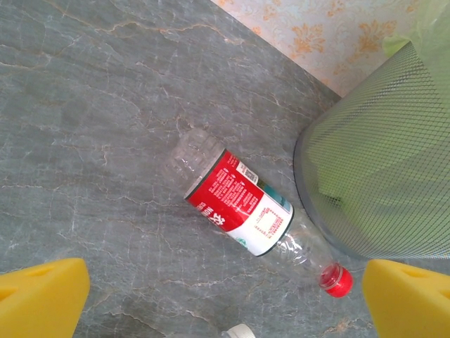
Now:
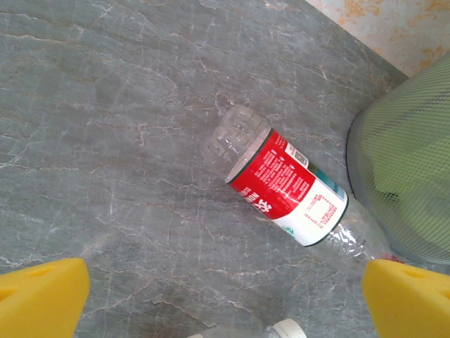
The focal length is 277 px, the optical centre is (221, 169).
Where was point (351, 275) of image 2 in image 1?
[302, 283]
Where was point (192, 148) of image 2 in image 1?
[153, 168]
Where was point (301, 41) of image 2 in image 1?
[256, 72]
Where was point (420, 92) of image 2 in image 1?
[353, 119]
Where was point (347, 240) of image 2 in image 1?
[293, 248]
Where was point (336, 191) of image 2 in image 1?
[282, 204]
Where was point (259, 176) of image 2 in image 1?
[212, 192]
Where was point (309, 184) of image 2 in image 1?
[257, 199]
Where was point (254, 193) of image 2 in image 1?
[208, 208]
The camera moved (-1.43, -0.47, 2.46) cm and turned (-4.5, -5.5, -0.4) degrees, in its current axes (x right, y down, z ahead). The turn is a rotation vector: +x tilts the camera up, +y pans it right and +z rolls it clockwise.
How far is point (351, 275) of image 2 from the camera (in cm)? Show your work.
Match in image 1: (302, 283)
Lens distortion: small
Corrected for the turn = (302, 283) rotated by (4.5, 5.5, 0.4) degrees = (328, 262)
Disparity in x = 328 - 351 = -23 px
Pixels from centre = 328 - 221 = 107 px
Depth = (focal length * move right - pixels from centre * move ahead) / disparity = (277 * (-1.43) - 107 * 2.46) / (-23) = (-396.11 - 263.22) / (-23) = -659.33 / (-23) = 28.7 cm
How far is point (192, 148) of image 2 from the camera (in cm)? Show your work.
Match in image 1: (153, 168)
Lens distortion: small
Corrected for the turn = (153, 168) rotated by (4.5, 5.5, 0.4) degrees = (181, 146)
Disparity in x = 181 - 192 = -11 px
Pixels from centre = 181 - 221 = -40 px
Depth = (focal length * move right - pixels from centre * move ahead) / disparity = (277 * (-1.43) - (-40) * 2.46) / (-11) = (-396.11 - (-98.4)) / (-11) = -297.71 / (-11) = 27.1 cm
